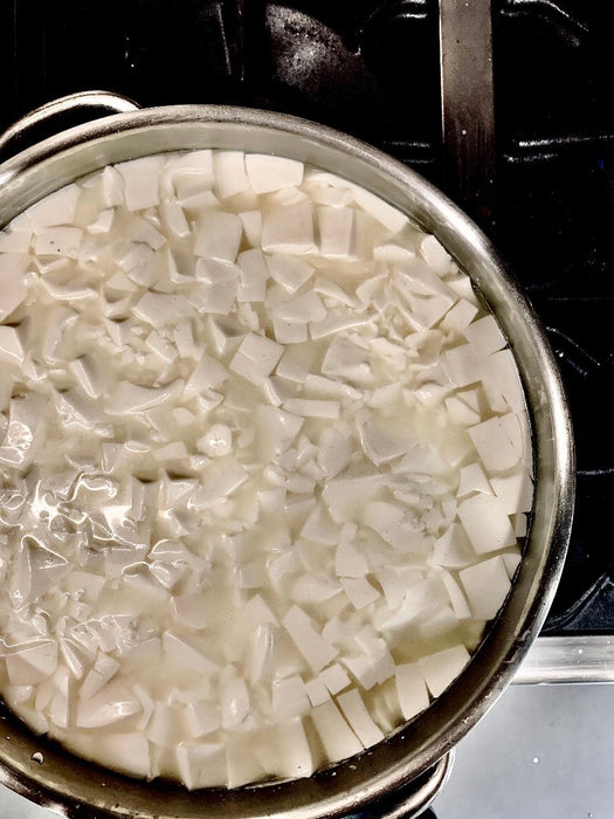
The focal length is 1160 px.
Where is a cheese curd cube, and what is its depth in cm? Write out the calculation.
Position in the image: (289, 229)
Endpoints: (262, 240), (312, 219)
Apparent size = sqrt((312 - 262)^2 + (240 - 219)^2) = 54 px
Actual size: about 2.6 cm
Depth = focal length * actual size / apparent size = 1160 * 2.6 / 54 = 55.9 cm
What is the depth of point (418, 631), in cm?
55.1
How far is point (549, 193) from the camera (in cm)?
63.0
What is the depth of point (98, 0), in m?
0.615
